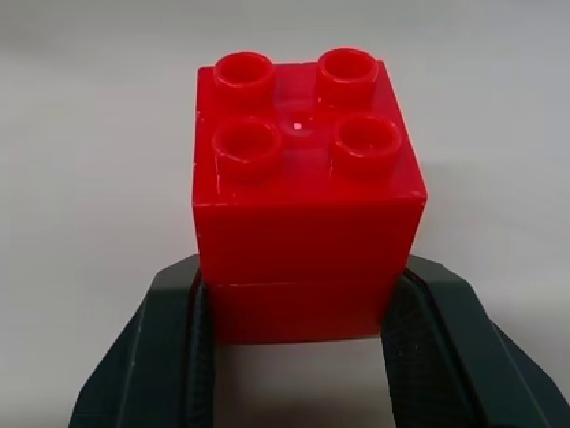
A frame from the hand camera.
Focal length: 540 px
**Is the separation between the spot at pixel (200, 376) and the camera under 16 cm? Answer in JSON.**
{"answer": true}

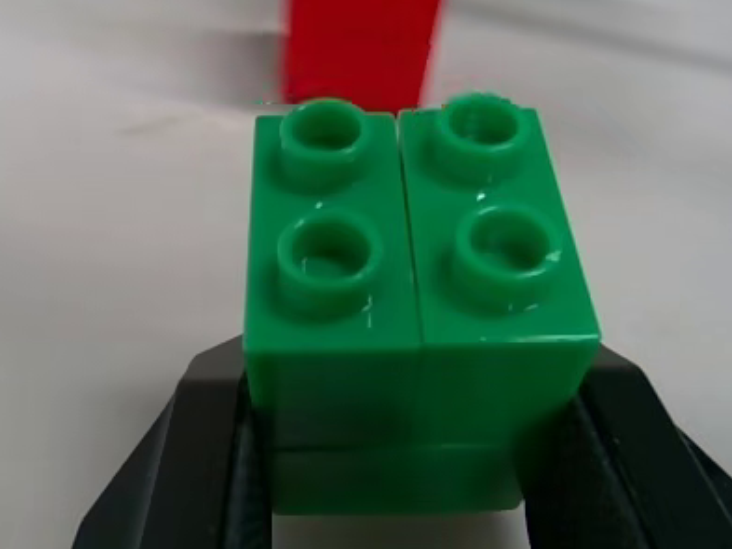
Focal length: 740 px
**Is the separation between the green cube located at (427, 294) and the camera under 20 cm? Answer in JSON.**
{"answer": true}

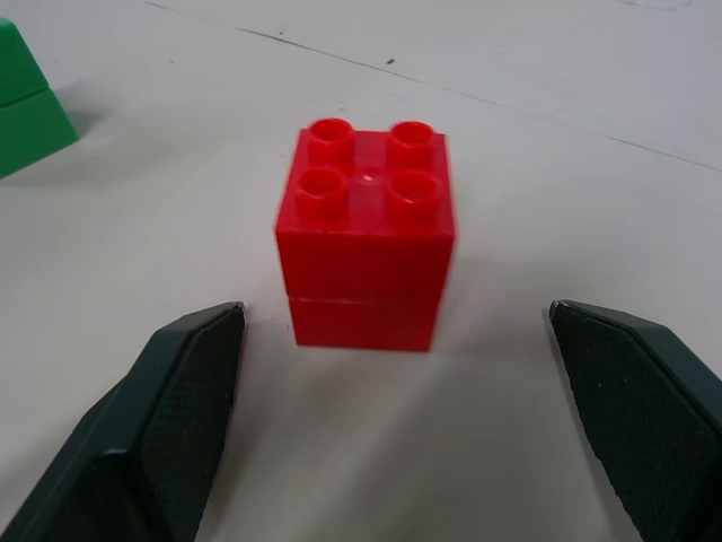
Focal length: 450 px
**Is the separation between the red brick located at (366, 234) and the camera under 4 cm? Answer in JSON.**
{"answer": false}

